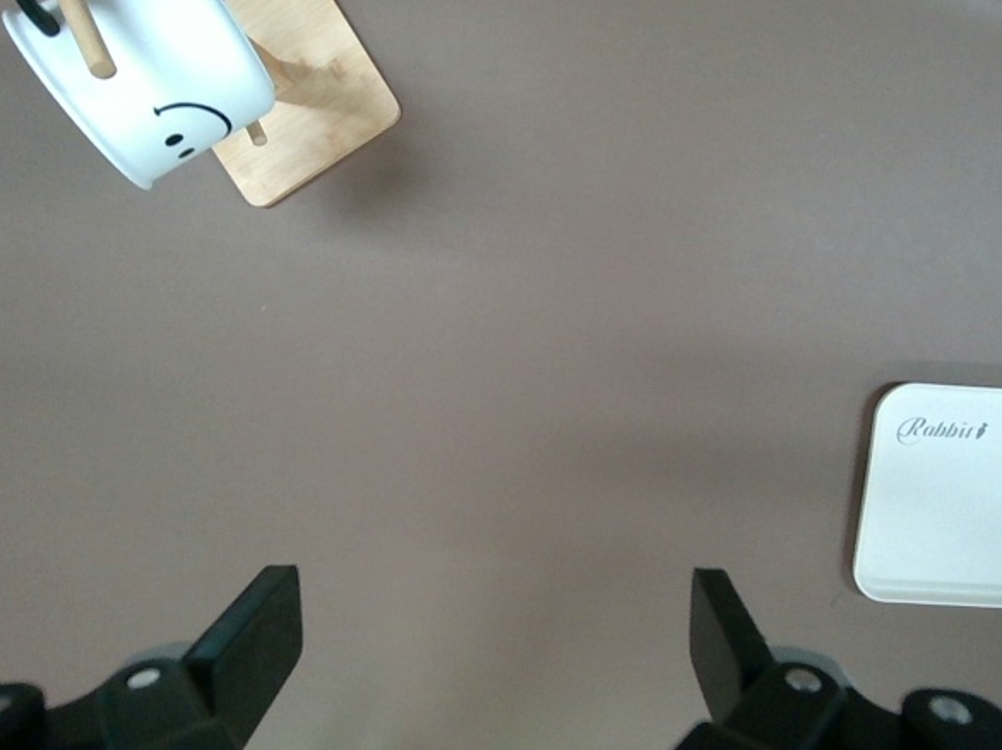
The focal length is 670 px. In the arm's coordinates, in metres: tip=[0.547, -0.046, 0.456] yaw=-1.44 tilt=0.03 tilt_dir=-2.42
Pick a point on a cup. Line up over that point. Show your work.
Cup: at (192, 81)
Spot straight below the gripper: (520, 365)
Offset right in the picture ≈ -0.150 m
Offset up in the picture ≈ 0.178 m
Picture right, in the arm's axes = (cos(yaw), sin(yaw)) = (cos(-1.44), sin(-1.44)) = (0.130, -0.991)
Picture up, in the arm's axes = (-sin(yaw), cos(yaw)) = (0.991, 0.130)
Move = offset right × picture right + offset up × picture up = -0.150 × (0.130, -0.991) + 0.178 × (0.991, 0.130) = (0.157, 0.172) m
Goal = tip + move = (0.547, -0.046) + (0.157, 0.172) = (0.704, 0.126) m
Length of the move = √(0.157² + 0.172²) = 0.233 m
Lined up before moving (within 0.02 m)? 0.233 ≥ 0.02, so no
